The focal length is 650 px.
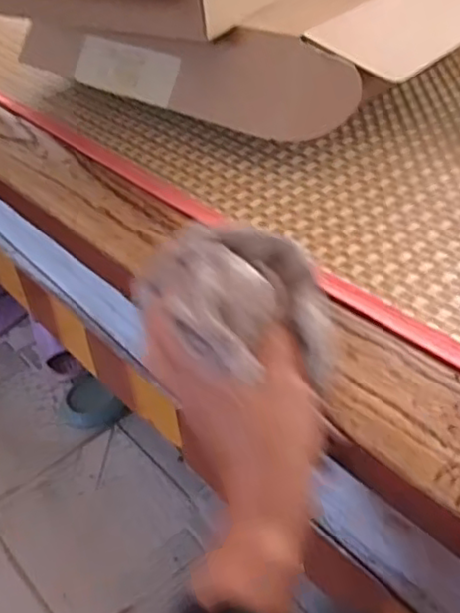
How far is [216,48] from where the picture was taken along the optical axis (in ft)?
1.815

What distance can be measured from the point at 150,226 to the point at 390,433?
0.248 meters

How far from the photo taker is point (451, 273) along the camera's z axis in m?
0.421

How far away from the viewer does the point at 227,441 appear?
0.338 metres

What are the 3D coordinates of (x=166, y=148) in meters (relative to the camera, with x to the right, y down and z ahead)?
(-0.057, -0.143, 0.591)

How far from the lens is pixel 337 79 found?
508 millimetres

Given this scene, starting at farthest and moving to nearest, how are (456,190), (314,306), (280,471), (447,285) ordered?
(456,190)
(447,285)
(314,306)
(280,471)

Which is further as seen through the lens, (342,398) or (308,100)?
(308,100)

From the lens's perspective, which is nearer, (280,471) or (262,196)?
(280,471)

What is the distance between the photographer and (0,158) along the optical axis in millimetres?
598

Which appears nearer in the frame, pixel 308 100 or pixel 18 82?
pixel 308 100

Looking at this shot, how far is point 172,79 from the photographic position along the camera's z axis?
59.6 cm

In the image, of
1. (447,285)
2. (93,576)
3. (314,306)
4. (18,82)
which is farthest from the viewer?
(93,576)

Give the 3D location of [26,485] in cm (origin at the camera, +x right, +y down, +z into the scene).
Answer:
(-33.1, 29.1, 108.8)

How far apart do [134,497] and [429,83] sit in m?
0.740

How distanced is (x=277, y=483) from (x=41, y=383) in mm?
1011

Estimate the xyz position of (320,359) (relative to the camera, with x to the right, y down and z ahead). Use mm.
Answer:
(50, 29, 354)

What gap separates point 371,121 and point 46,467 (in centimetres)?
81.3

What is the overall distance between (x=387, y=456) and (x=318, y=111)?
0.299 metres

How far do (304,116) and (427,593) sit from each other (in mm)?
361

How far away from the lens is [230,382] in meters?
0.338

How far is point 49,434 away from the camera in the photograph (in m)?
1.166

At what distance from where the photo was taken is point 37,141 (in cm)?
61.8
